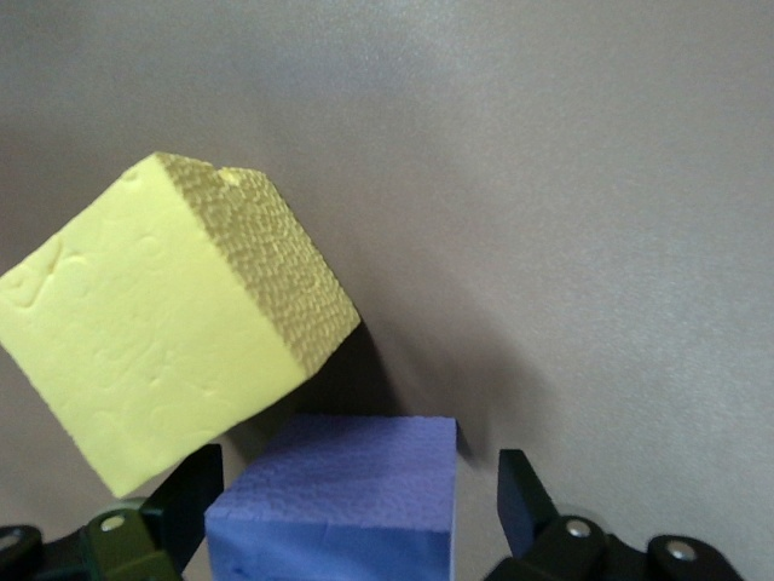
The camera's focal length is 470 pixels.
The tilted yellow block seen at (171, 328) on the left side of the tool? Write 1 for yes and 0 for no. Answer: 1
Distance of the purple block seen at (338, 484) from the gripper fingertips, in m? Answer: Around 0.044 meters, I'd say.
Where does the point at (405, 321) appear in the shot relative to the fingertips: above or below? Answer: In the shot, the point at (405, 321) is above the fingertips.
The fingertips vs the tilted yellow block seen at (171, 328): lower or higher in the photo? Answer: The fingertips are lower in the photo.
